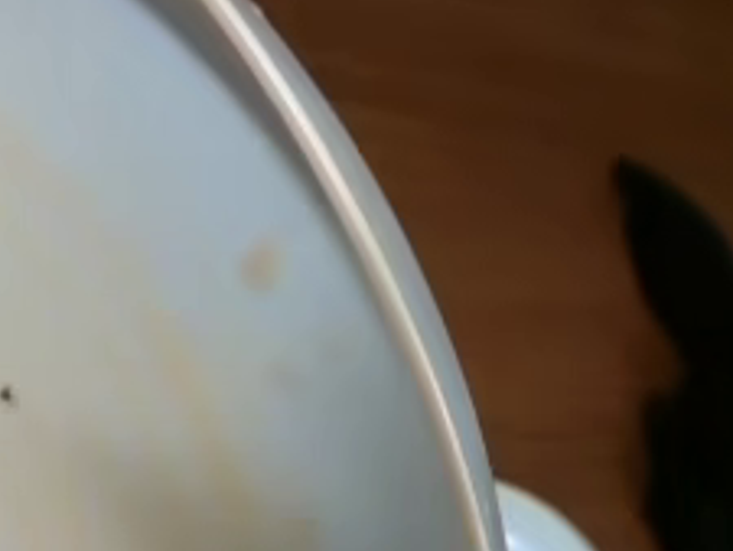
Tell me how far into the scene the point at [607, 21] sits, measured from the camera.
a. 10.6 inches
b. 22.7 inches
Answer:
b.
Estimate the distance between the camera and the point at [490, 422].
a. 17.4 inches
b. 11.6 inches
Answer:
a.
Let me know the depth of the point at [643, 278].
a. 20.8 inches
b. 11.6 inches
c. 37.2 inches
d. 6.5 inches
Answer:
a.
Taking 10 inches as the threshold, is the point at [447, 180] beyond it from the camera?
a. Yes
b. No
Answer:
a.
Less than 10 inches from the camera: is that where the point at [568, 138] is?
a. Yes
b. No
Answer:
b.
What depth would a depth sensor at the camera report for the point at [529, 119]?
a. 20.2 inches
b. 12.3 inches
Answer:
a.
From this vantage point, how far off is the point at [487, 96]?
a. 5.3 inches
b. 19.8 inches
c. 38.3 inches
d. 10.2 inches
Answer:
b.
